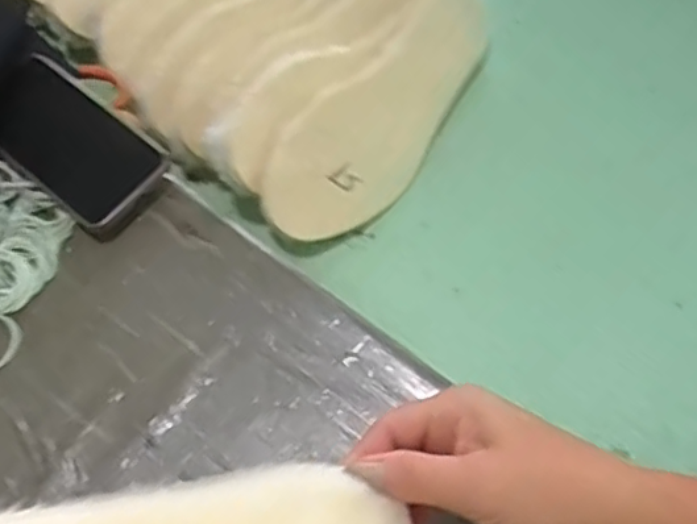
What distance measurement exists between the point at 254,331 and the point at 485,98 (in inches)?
11.36

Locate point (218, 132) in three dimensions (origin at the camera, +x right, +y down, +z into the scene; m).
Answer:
(-0.093, -0.092, 0.541)

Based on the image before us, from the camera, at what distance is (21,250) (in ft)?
1.707

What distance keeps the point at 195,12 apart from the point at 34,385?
1.055 feet

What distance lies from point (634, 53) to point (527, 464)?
43.2cm

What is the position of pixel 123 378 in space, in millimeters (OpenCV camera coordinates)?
(-145, 75, 480)

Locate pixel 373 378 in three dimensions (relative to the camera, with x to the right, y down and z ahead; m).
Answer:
(0.016, 0.073, 0.467)

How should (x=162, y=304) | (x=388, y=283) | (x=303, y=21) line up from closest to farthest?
1. (x=162, y=304)
2. (x=388, y=283)
3. (x=303, y=21)

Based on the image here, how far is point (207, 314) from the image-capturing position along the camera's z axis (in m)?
0.497

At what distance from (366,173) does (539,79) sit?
0.170m

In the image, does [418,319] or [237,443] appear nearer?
[237,443]

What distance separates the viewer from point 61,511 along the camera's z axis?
0.280 m

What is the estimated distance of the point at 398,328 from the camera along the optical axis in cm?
53.9

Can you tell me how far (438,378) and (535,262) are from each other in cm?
14.2

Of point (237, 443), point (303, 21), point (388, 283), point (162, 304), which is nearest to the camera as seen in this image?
point (237, 443)

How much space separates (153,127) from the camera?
22.93 inches

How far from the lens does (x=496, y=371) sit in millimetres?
523

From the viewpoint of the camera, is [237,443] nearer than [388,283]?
Yes

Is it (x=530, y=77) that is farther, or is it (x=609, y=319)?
(x=530, y=77)

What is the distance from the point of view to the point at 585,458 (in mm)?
333

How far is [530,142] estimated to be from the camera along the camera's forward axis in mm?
600

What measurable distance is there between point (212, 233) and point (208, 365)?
3.81 inches

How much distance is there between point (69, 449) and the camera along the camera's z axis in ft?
1.511
